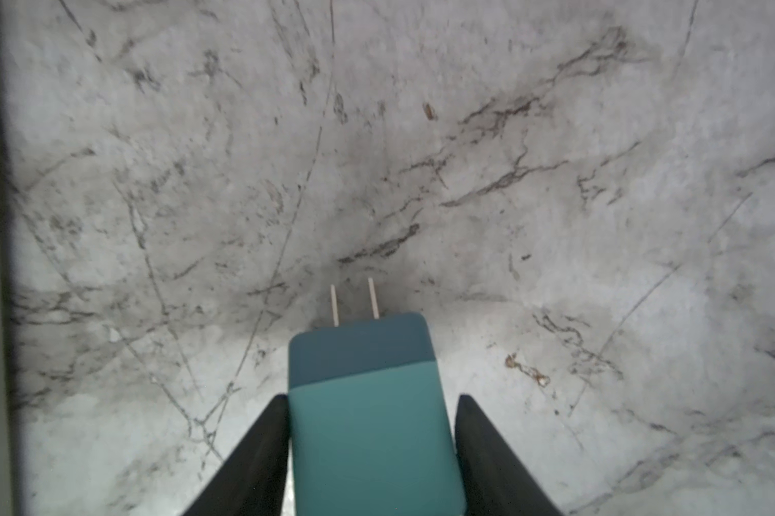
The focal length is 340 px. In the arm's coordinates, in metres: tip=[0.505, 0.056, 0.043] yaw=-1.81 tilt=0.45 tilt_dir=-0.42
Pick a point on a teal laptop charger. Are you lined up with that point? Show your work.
Teal laptop charger: pixel (369, 431)
Spot straight below the gripper: (376, 419)
Error right in the image: about -0.003 m
Error up in the image: about 0.007 m (as if seen from straight overhead; perspective puts the point's pixel below the landing spot)
Image right, in the arm's axes = (cos(yaw), sin(yaw)) = (cos(-1.81), sin(-1.81)) = (-0.237, -0.972)
Image up, in the arm's axes = (-sin(yaw), cos(yaw)) = (0.972, -0.237)
Move = error right * image right + error up * image up = -0.003 * (-0.237, -0.972) + 0.007 * (0.972, -0.237) = (0.008, 0.001) m
Goal = tip + move = (0.505, 0.056) + (0.008, 0.001) = (0.513, 0.057) m
Distance to move = sqrt(0.008^2 + 0.001^2) = 0.008 m
Lined up (within 0.02 m)? 0.008 < 0.02, so yes
